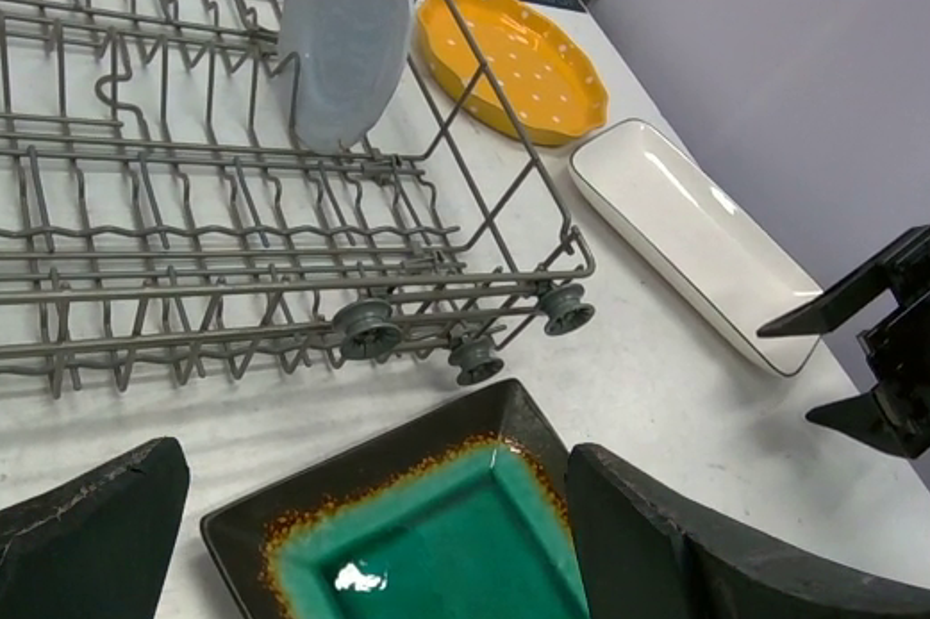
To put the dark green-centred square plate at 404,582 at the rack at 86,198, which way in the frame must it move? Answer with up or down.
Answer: up
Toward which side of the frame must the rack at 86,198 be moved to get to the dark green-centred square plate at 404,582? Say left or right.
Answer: right
